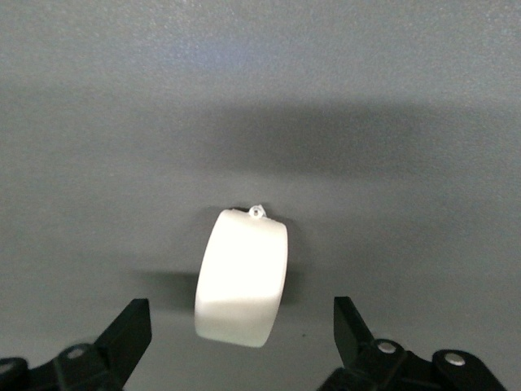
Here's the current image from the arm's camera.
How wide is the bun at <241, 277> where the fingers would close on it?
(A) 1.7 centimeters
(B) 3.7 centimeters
B
